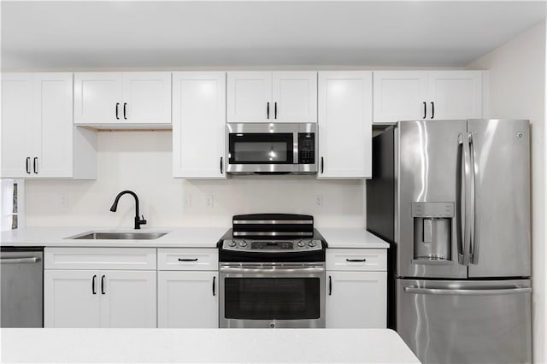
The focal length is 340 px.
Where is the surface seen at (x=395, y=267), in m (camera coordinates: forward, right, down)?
(2.34, 0.84, 0.59)

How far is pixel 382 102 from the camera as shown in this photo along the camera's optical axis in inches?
106

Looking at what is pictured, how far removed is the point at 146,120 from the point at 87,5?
3.08 feet

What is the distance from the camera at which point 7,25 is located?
7.31 feet

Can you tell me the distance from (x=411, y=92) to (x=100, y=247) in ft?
8.63

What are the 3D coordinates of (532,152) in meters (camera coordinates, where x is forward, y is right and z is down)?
(2.23, 1.70, -0.19)

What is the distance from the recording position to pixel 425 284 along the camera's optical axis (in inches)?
89.1

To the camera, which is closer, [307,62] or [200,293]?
[200,293]

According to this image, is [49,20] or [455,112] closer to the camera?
[49,20]

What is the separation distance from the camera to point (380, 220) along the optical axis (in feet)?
8.70

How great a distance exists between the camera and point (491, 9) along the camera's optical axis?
6.57 ft

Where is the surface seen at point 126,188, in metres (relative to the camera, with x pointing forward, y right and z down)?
(3.12, -1.35, 0.06)

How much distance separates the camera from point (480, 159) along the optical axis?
7.21ft

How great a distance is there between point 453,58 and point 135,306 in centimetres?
316

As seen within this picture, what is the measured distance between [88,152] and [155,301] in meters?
1.47

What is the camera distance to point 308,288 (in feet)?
7.84

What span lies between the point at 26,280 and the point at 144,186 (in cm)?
112

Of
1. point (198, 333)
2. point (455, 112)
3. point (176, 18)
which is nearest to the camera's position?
point (198, 333)

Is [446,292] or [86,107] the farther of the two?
[86,107]

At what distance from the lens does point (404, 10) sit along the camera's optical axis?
2029mm

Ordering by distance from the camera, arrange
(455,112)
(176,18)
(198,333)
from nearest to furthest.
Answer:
(198,333)
(176,18)
(455,112)

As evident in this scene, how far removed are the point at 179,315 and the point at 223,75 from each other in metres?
1.84

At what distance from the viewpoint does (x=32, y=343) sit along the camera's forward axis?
2.86ft
